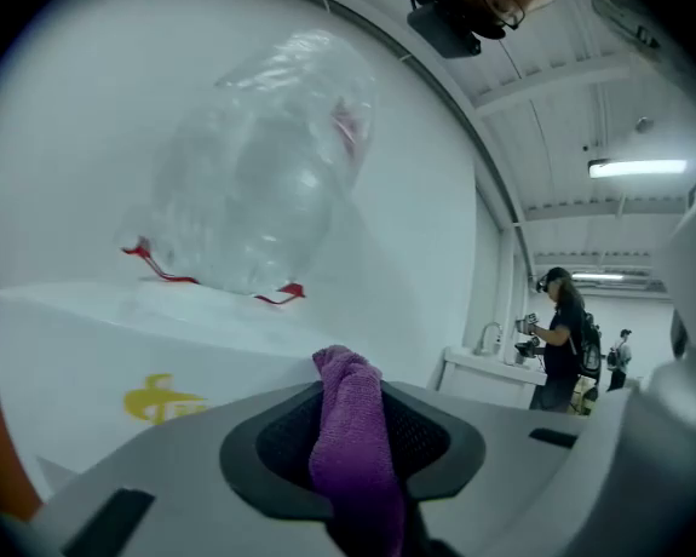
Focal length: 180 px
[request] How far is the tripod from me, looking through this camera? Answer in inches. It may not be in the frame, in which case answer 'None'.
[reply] None
[request] Is a purple cloth in the frame? Write 1 for yes and 0 for no.
[reply] 1
